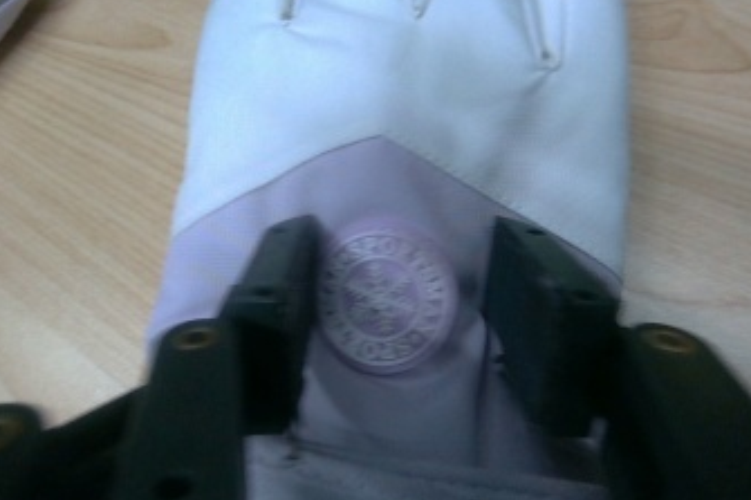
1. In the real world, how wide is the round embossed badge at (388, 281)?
0.026 m
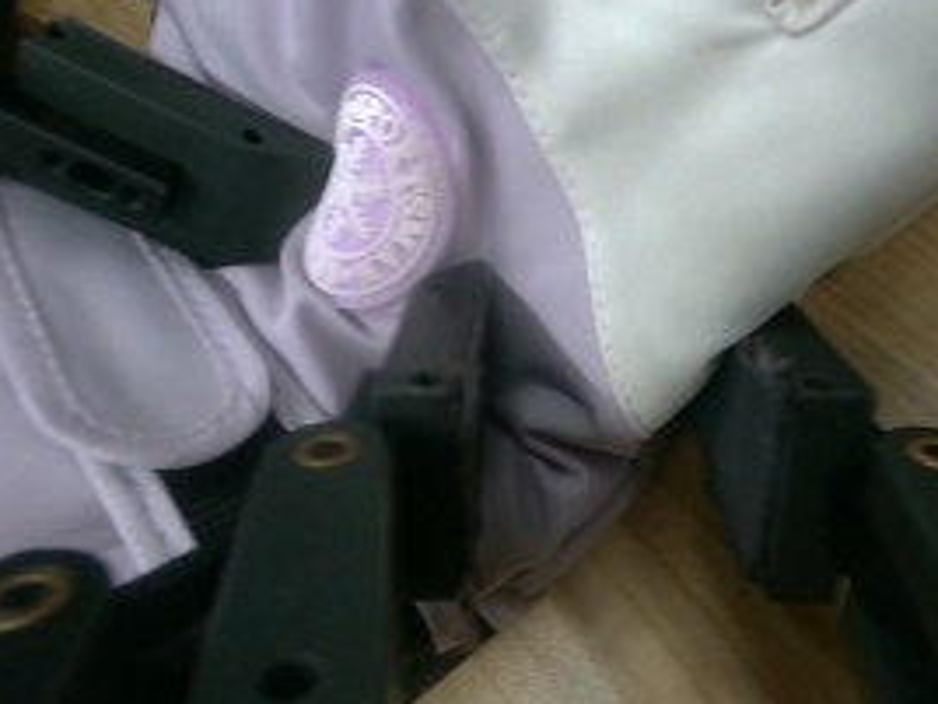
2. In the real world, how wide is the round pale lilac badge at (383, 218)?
0.014 m
